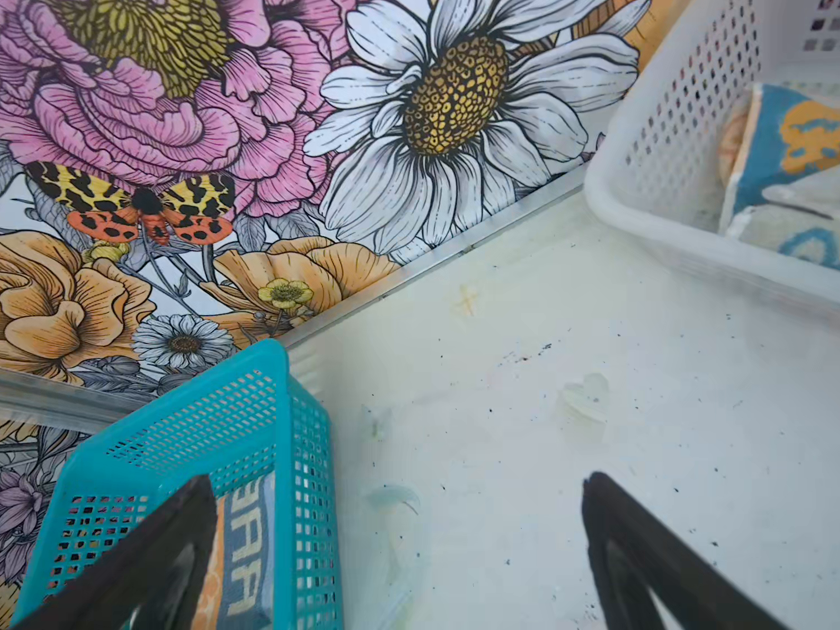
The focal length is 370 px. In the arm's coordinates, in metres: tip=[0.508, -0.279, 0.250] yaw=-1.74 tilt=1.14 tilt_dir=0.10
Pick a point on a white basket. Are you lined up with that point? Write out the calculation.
White basket: at (745, 36)
Going straight down, the gripper lands at: (561, 536)
Gap right in the image: about 0.220 m
Gap up in the image: about 0.295 m
Image right, in the arm's axes = (cos(yaw), sin(yaw)) = (cos(-1.74), sin(-1.74)) = (-0.168, -0.986)
Image up, in the arm's axes = (-sin(yaw), cos(yaw)) = (0.986, -0.168)
Move = gap right * image right + gap up * image up = 0.220 * (-0.168, -0.986) + 0.295 * (0.986, -0.168) = (0.254, -0.266) m
Goal = tip + move = (0.508, -0.279) + (0.254, -0.266) = (0.762, -0.545) m
Distance to move = sqrt(0.254^2 + (-0.266)^2) = 0.368 m
Lined up (within 0.02 m)? 0.368 >= 0.02, so no
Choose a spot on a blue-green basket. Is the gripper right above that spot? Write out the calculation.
Blue-green basket: at (238, 425)
Going straight down, the gripper lands at: (561, 536)
Gap right in the image: about -0.316 m
Gap up in the image: about 0.107 m
Image right, in the arm's axes = (cos(yaw), sin(yaw)) = (cos(-1.74), sin(-1.74)) = (-0.168, -0.986)
Image up, in the arm's axes = (-sin(yaw), cos(yaw)) = (0.986, -0.168)
Move = gap right * image right + gap up * image up = -0.316 * (-0.168, -0.986) + 0.107 * (0.986, -0.168) = (0.159, 0.294) m
Goal = tip + move = (0.508, -0.279) + (0.159, 0.294) = (0.667, 0.015) m
Distance to move = sqrt(0.159^2 + 0.294^2) = 0.334 m
Lined up (within 0.02 m)? 0.334 >= 0.02, so no
